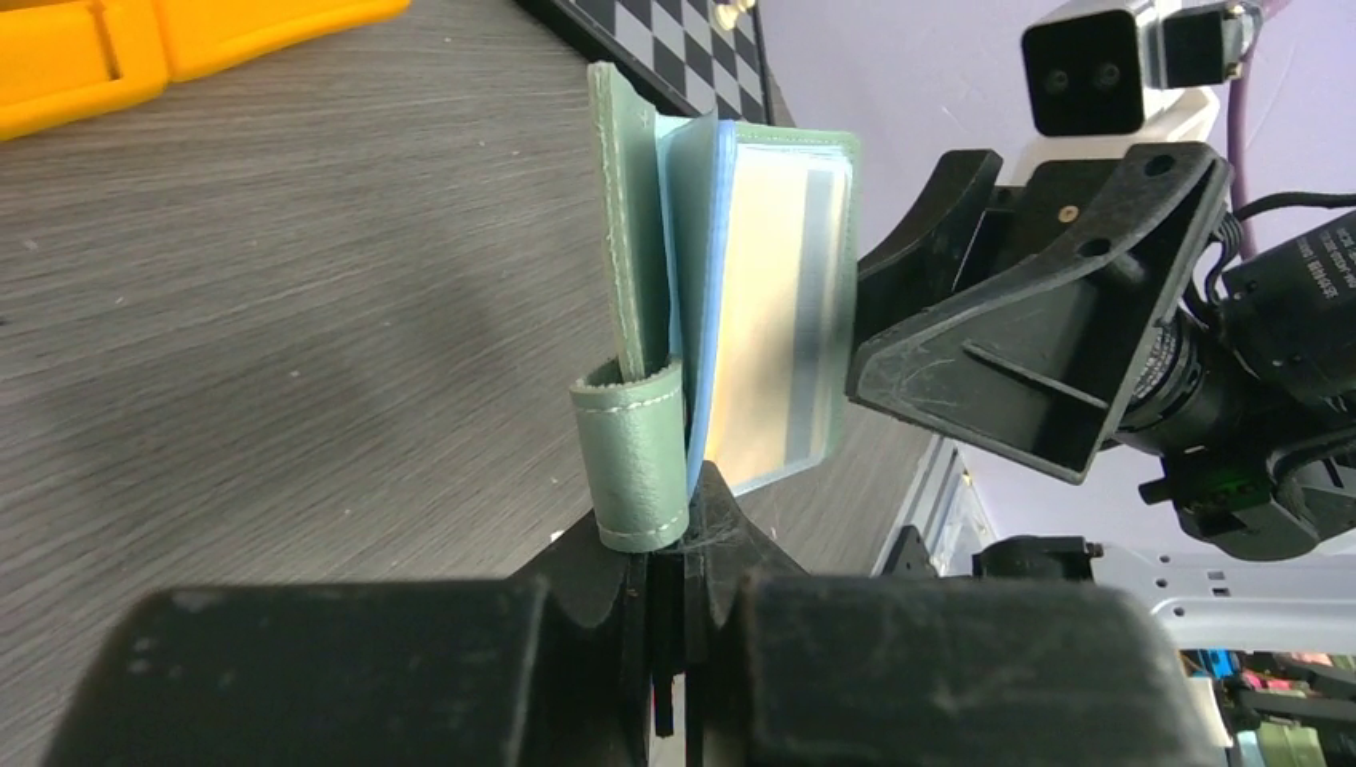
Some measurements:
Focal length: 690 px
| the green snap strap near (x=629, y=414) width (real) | 14 mm. |
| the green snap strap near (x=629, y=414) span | 23 mm. |
